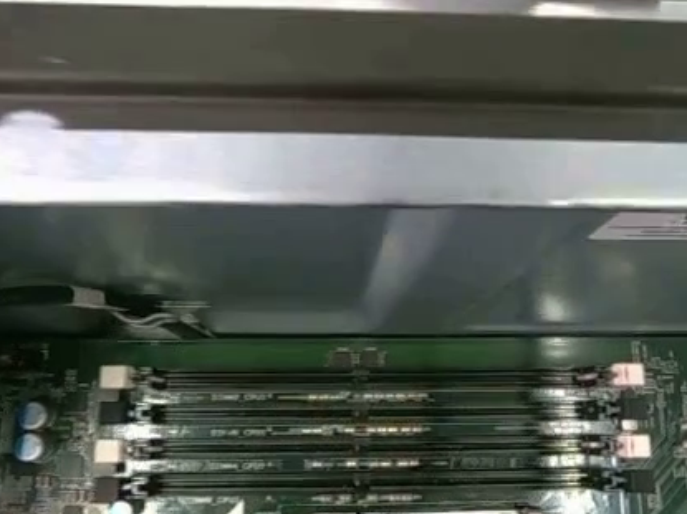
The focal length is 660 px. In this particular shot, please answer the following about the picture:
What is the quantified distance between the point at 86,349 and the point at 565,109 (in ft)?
0.587

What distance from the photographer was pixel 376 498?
19.4 centimetres

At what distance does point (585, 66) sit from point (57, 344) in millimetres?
187

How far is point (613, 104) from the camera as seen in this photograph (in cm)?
6.2

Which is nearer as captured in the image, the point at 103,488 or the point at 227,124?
the point at 227,124

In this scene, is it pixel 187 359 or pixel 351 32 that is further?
pixel 187 359

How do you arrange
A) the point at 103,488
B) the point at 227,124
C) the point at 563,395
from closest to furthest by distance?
the point at 227,124 < the point at 103,488 < the point at 563,395

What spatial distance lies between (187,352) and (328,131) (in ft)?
0.512

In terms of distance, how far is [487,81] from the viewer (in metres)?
0.061

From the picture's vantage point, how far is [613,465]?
0.623 ft

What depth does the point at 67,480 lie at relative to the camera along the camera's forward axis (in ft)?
0.634

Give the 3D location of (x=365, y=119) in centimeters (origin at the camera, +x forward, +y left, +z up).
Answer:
(6.1, -0.2, 1.3)

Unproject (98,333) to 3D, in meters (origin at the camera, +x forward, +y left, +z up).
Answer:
(0.199, 0.074, -0.023)

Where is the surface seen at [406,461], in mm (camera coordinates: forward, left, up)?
(197, -19, -63)

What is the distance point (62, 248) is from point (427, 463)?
0.402 feet

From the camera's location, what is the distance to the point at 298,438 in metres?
0.197

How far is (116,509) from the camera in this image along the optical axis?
18.4 centimetres

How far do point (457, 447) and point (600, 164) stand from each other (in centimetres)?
15.3

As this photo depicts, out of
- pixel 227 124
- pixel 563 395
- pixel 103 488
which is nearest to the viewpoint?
pixel 227 124

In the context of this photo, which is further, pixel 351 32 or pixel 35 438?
pixel 35 438

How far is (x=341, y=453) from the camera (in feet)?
0.645

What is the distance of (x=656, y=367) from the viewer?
20.9 centimetres

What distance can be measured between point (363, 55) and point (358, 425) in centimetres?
15.5
